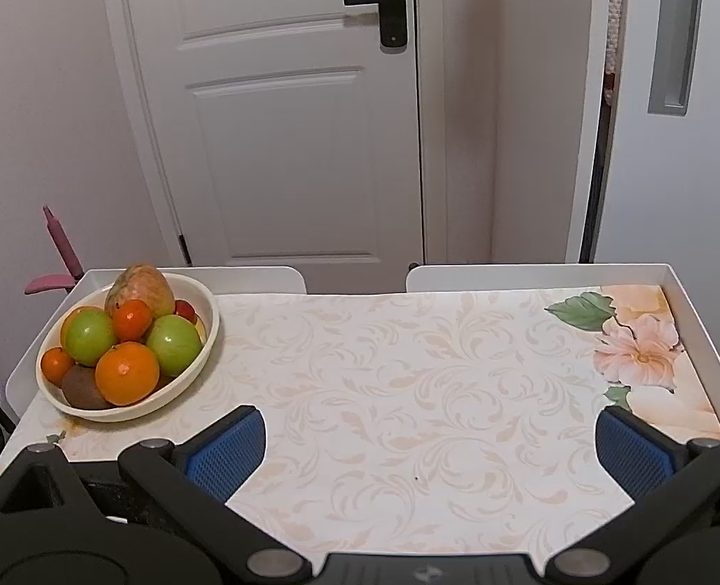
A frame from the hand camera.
distance the surface at <366, 362> and the white door seen at <280, 68>
No need to be exact.
=> 102 cm
What's farther from the viewpoint: the surface at <596, 110> or the white door seen at <280, 68>?
=> the white door seen at <280, 68>
The surface at <54, 381> and the surface at <354, 171>: which of them is farther from the lens?
=> the surface at <354, 171>
Compare the surface at <221, 23> with the surface at <366, 362>: which one is closer to the camera?
=> the surface at <366, 362>
what's the real distance the surface at <54, 381> to the surface at <596, 110>
No need to be exact.
=> 59 cm
What distance is the surface at <325, 424> from the camera at? No need to be exact.
=> 41 cm
If you measured straight from the surface at <325, 424> to the surface at <354, 171> with a ruler, what would you get? No need to be exact.
=> 107 cm
